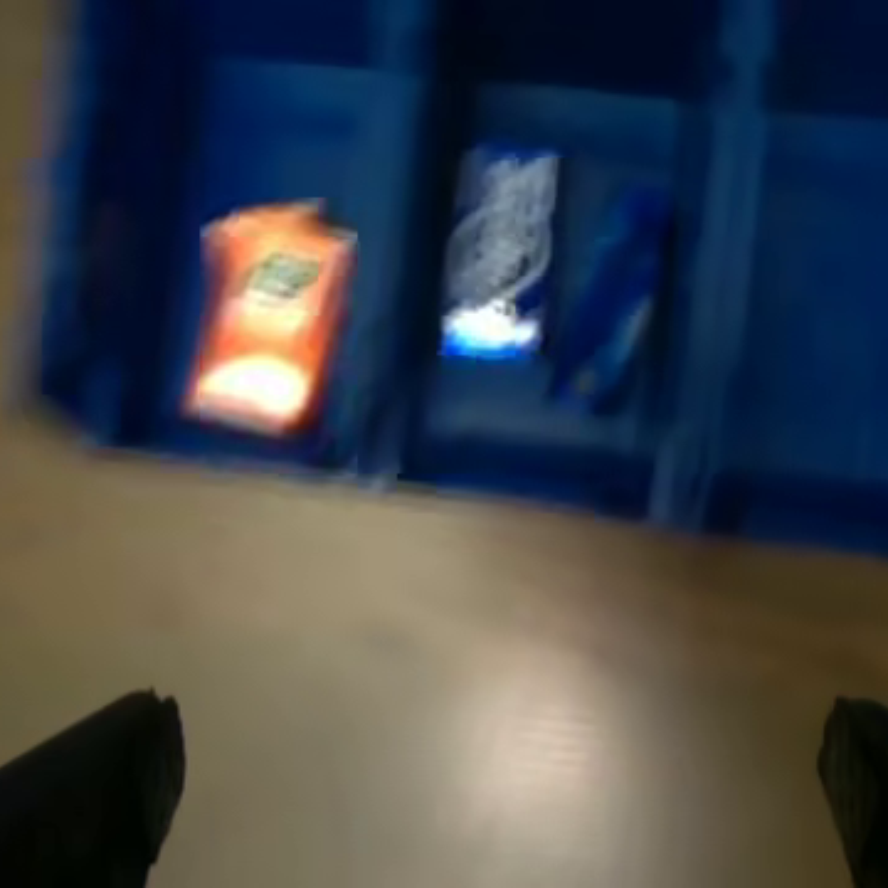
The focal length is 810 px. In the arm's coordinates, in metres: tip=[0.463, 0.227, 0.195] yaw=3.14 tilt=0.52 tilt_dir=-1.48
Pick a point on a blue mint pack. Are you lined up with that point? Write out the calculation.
Blue mint pack: pixel (501, 235)
Going straight down, the gripper lands at: (545, 546)
Offset right in the picture ≈ -0.017 m
Offset up in the picture ≈ 0.109 m
Picture right, in the arm's axes = (cos(yaw), sin(yaw)) = (cos(3.14), sin(3.14)) = (-1.000, 0.002)
Picture up, in the arm's axes = (-sin(yaw), cos(yaw)) = (-0.002, -1.000)
Move = offset right × picture right + offset up × picture up = -0.017 × (-1.000, 0.002) + 0.109 × (-0.002, -1.000) = (0.017, -0.109) m
Goal = tip + move = (0.463, 0.227) + (0.017, -0.109) = (0.480, 0.118) m
Length of the move = √(0.017² + (-0.109)²) = 0.110 m
Lined up (within 0.02 m)? 0.110 ≥ 0.02, so no
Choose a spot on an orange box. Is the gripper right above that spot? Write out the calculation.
Orange box: pixel (277, 255)
Going straight down, the gripper lands at: (545, 546)
Offset right in the picture ≈ -0.088 m
Offset up in the picture ≈ 0.096 m
Picture right, in the arm's axes = (cos(yaw), sin(yaw)) = (cos(3.14), sin(3.14)) = (-1.000, 0.002)
Picture up, in the arm's axes = (-sin(yaw), cos(yaw)) = (-0.002, -1.000)
Move = offset right × picture right + offset up × picture up = -0.088 × (-1.000, 0.002) + 0.096 × (-0.002, -1.000) = (0.088, -0.096) m
Goal = tip + move = (0.463, 0.227) + (0.088, -0.096) = (0.551, 0.131) m
Length of the move = √(0.088² + (-0.096)²) = 0.130 m
Lined up (within 0.02 m)? 0.130 ≥ 0.02, so no
